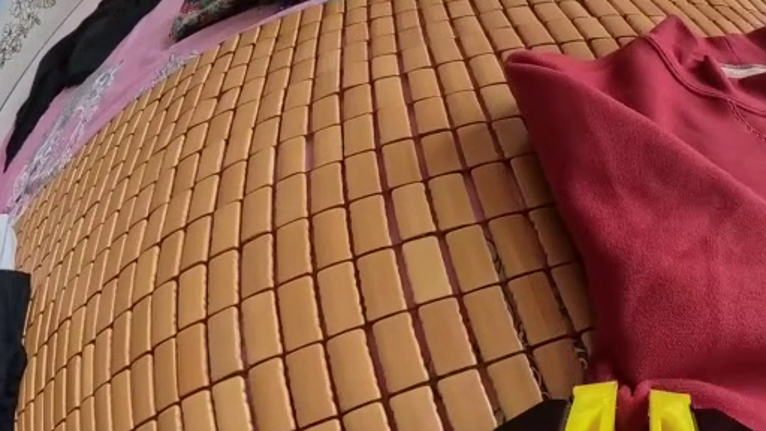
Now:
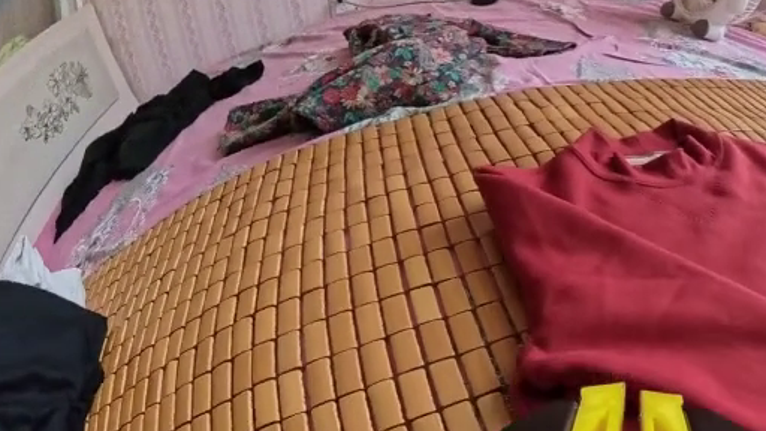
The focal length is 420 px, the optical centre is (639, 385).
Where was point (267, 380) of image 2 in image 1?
[196, 390]
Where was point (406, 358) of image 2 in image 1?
[397, 365]
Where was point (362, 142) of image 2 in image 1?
[345, 12]
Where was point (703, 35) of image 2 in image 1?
out of view
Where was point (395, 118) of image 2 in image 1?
out of view
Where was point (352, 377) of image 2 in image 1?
[315, 395]
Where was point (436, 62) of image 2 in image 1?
out of view
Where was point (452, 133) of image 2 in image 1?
[470, 3]
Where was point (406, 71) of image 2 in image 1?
out of view
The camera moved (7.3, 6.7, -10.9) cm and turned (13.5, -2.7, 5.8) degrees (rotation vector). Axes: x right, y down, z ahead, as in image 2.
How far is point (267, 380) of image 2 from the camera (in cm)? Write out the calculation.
Match in image 1: (196, 390)
Lens distortion: too large to triangulate
Depth ~ 26.4 cm
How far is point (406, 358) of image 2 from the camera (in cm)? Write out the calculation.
Match in image 1: (397, 365)
Lens distortion: too large to triangulate
Depth ~ 29.7 cm
